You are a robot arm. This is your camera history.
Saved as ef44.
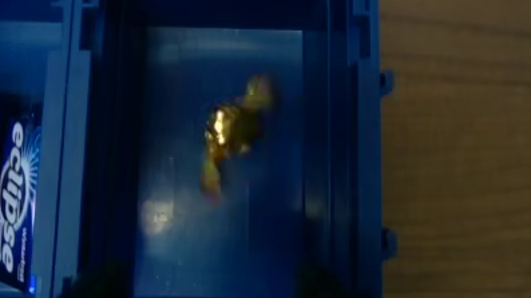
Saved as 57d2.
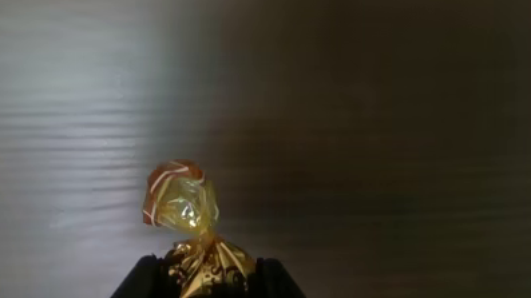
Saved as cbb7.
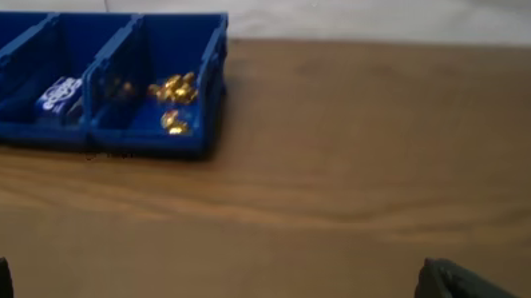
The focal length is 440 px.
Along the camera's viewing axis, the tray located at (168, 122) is 41 centimetres out.
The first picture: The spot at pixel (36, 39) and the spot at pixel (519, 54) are 25 centimetres apart.
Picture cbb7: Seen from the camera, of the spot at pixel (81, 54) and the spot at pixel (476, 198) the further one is the spot at pixel (81, 54).
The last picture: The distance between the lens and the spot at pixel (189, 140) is 36 centimetres.
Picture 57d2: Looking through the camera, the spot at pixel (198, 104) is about 14 centimetres away.
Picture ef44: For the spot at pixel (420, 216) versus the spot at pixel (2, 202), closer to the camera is the spot at pixel (2, 202).
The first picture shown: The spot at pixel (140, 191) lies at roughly 21 centimetres from the camera.
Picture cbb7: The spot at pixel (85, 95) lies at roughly 34 centimetres from the camera.
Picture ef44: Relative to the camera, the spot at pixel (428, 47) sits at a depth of 24 centimetres.
